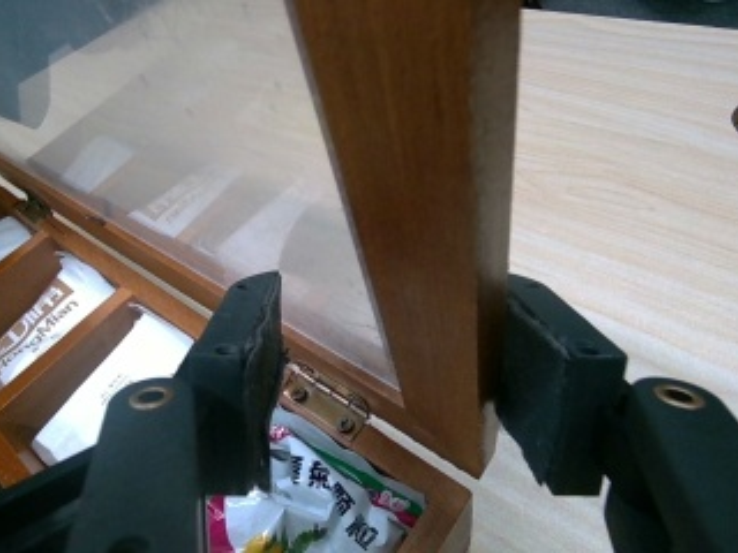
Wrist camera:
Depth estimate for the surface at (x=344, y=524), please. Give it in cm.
The surface at (x=344, y=524) sits about 11.8 centimeters away.
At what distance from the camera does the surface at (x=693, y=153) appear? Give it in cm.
The surface at (x=693, y=153) sits about 24.5 centimeters away.
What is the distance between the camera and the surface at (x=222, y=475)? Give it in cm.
About 7.3 centimeters.
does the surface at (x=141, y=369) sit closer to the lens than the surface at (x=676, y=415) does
No
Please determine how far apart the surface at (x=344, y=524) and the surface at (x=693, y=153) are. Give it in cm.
About 23.4 centimeters apart.
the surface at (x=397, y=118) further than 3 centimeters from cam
Yes
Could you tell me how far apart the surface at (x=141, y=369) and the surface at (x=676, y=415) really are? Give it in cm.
I get 14.7 centimeters.
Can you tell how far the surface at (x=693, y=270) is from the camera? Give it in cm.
20.3 centimeters.
